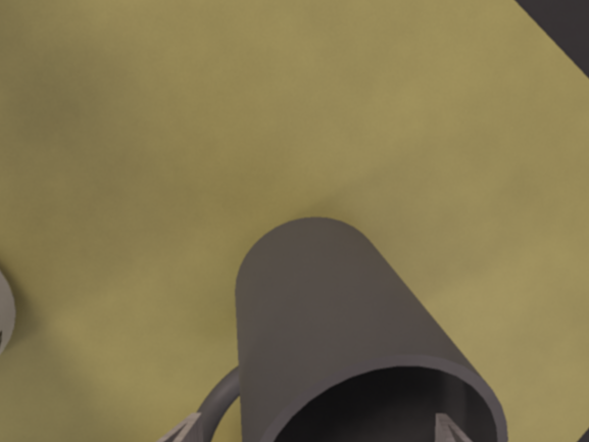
Query: Can you see whether the mug seen at (332,335) or the point at (580,208) is farther from the camera?
[A] the point at (580,208)
[B] the mug seen at (332,335)
Result: [A] the point at (580,208)
Query: Can you see whether the point at (337,427) or the point at (172,367) is farther from the camera?
[A] the point at (337,427)
[B] the point at (172,367)
Result: [B] the point at (172,367)
Query: Can you see whether the point at (62,409) or the point at (58,167) is farther from the camera?
[A] the point at (58,167)
[B] the point at (62,409)
Result: [B] the point at (62,409)
Query: From the camera's point of view, is the point at (148,160) more than 130 mm away?
[A] Yes
[B] No
Result: [A] Yes
Query: Guess how far the point at (93,372) is from the lens.
[A] 414 mm
[B] 790 mm
[C] 217 mm
Result: [C] 217 mm
